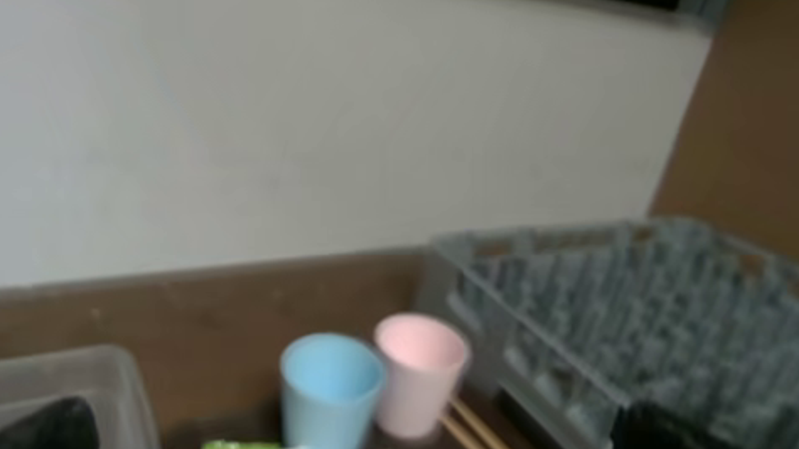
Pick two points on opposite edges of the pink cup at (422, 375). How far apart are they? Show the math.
Real size ≈ 9.9 cm
Edge pixels: (422, 316), (422, 436)
Apparent size = 436 - 316 = 120 px
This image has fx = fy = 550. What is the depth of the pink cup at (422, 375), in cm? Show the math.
Distance = focal length · real size / apparent size = 550 · 9.9 / 120 = 45.4 cm
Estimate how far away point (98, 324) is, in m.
0.544
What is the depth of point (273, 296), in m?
0.642
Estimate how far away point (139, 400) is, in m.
0.330
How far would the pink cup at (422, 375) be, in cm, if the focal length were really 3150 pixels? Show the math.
Distance = focal length · real size / apparent size = 3150 · 9.9 / 120 = 259.9 cm
